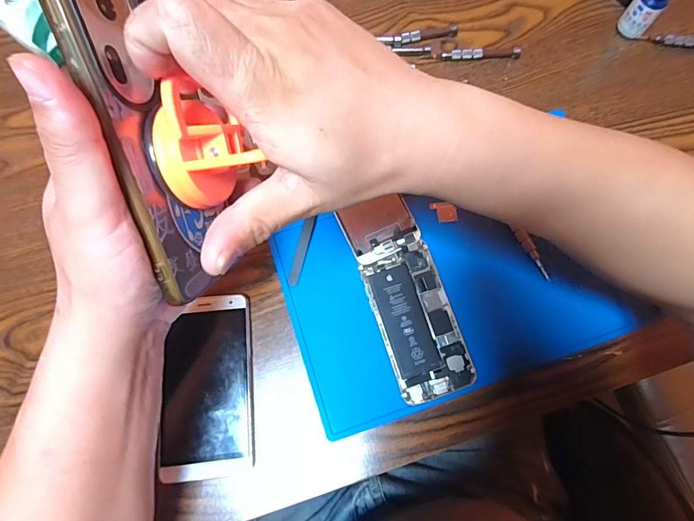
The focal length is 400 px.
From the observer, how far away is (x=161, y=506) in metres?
0.313

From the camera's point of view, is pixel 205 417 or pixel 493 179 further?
pixel 205 417

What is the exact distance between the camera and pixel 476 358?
1.100ft

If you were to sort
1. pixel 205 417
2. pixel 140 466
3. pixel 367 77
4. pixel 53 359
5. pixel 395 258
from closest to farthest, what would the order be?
pixel 367 77 < pixel 53 359 < pixel 140 466 < pixel 205 417 < pixel 395 258

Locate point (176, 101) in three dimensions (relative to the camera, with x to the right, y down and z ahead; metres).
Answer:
(-0.075, -0.070, 0.185)

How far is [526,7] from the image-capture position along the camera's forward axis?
1.471 feet

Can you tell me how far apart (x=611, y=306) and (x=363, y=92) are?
30.4cm

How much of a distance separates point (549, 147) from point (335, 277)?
20.9cm

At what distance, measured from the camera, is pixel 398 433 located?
1.072 ft

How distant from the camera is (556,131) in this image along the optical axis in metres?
0.203

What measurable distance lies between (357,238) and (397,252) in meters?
0.038

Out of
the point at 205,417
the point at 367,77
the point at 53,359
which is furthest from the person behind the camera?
the point at 205,417

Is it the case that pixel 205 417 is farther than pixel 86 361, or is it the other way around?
pixel 205 417

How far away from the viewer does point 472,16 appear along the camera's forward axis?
44.3cm

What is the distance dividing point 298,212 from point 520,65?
36.8cm

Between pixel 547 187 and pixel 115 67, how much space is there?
20.7 cm

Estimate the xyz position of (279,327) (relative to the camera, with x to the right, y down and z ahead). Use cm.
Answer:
(-5.7, 5.9, 35.2)

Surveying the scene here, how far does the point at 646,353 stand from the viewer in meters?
0.339

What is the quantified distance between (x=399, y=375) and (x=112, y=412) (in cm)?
20.5

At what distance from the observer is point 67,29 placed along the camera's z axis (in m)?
0.166

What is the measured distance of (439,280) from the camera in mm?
354

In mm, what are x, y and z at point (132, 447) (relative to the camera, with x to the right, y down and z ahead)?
(-122, 108, 236)
